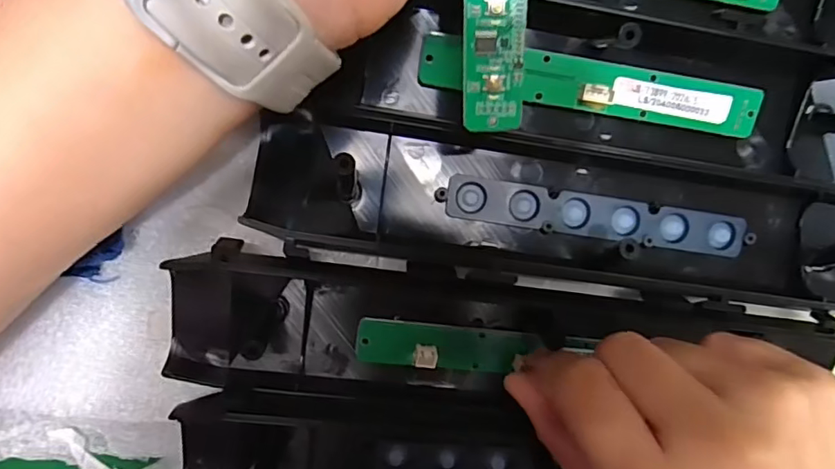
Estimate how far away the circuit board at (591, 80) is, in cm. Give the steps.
Endpoints: (420, 58), (758, 115)
Actual size ≈ 13.5 cm
Size in pixels = √((758 − 420)² + (115 − 58)²) = 343 px
Focal length ≈ 530 px
Distance from the camera = focal length × actual size / size in pixels = 530 × 13.5 / 343 = 20.9 cm
